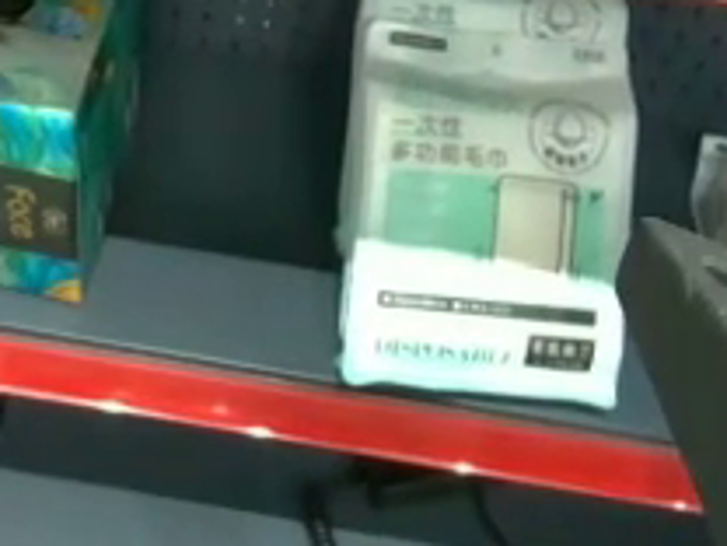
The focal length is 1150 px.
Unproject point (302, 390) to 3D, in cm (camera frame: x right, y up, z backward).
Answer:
(-4.2, -7.8, -75.3)

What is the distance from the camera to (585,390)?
76.7 cm

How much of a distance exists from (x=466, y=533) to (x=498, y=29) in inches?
20.43

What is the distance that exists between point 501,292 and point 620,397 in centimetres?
10.9

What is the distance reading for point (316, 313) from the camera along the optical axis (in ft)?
2.607

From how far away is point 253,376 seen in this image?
75.3 centimetres

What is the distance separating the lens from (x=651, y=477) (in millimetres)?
788

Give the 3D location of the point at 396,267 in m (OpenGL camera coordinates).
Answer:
(0.017, 0.002, -0.745)

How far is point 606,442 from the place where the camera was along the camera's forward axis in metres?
0.774

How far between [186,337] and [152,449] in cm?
37.3

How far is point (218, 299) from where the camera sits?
0.786 m

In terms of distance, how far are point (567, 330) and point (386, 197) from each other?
0.461 ft

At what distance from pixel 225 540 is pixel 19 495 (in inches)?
7.95

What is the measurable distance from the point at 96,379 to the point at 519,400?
27.4cm

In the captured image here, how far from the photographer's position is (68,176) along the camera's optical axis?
0.644 meters

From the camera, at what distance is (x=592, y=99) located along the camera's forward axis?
79.8 centimetres

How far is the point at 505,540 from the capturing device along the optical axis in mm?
1143

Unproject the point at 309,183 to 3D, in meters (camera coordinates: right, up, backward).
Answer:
(-0.042, 0.064, -0.852)
